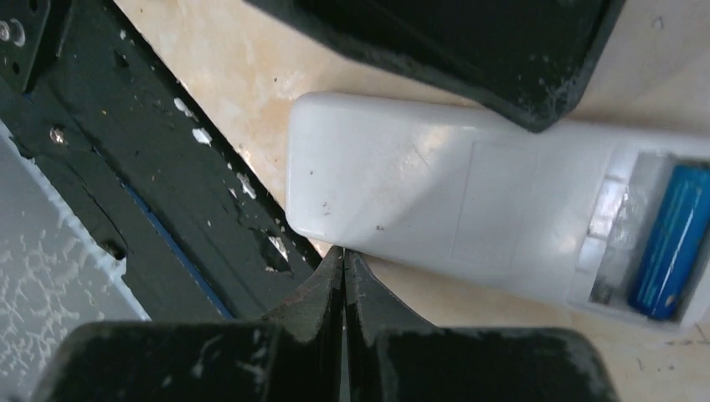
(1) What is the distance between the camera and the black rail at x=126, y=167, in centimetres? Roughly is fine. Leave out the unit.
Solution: 19
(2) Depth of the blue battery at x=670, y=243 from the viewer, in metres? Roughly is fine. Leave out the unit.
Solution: 0.09
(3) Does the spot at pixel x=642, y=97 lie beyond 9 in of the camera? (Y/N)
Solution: N
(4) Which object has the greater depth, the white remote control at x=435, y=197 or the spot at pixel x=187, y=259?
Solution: spot at pixel x=187, y=259
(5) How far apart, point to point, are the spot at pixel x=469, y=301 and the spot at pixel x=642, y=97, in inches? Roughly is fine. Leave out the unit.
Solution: 3
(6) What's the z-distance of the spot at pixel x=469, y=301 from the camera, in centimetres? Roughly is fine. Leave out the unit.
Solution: 14
